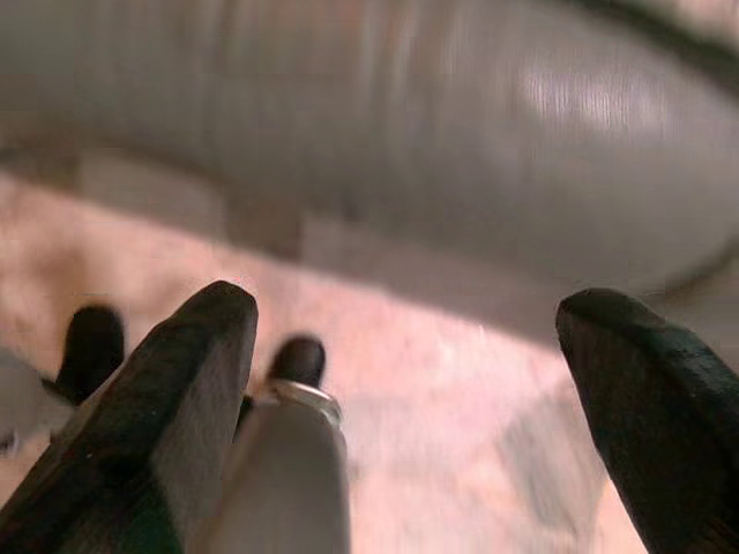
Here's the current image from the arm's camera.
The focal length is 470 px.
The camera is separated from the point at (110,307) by 61 cm.
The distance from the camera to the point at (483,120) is 19 cm.
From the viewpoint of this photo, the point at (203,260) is 62 cm away.
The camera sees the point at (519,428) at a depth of 68 cm.
